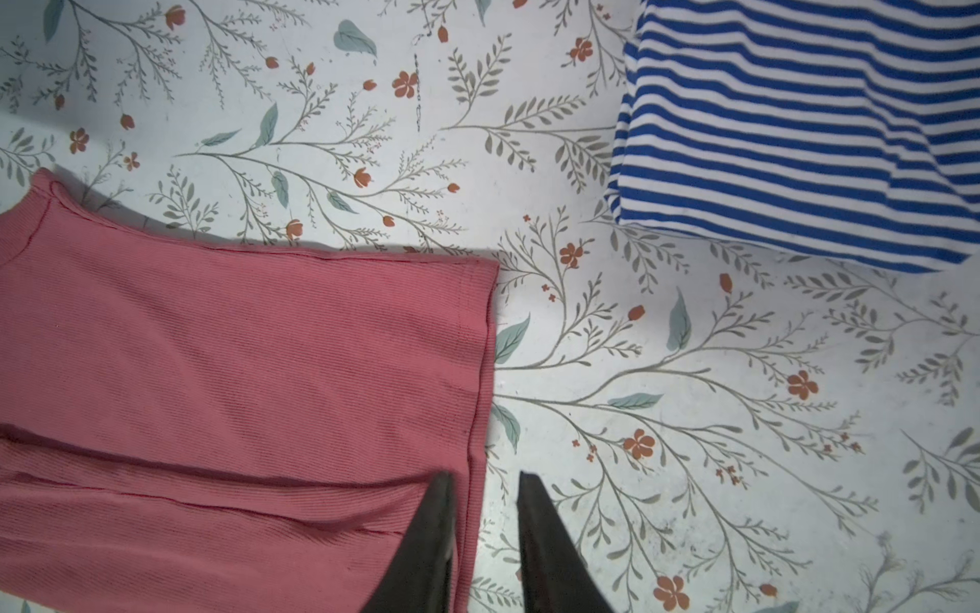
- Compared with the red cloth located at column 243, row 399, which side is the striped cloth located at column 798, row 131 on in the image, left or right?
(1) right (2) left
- 1
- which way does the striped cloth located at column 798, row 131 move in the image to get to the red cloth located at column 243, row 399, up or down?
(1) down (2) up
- 1
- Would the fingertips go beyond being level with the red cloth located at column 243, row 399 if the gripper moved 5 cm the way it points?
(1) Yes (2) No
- 2
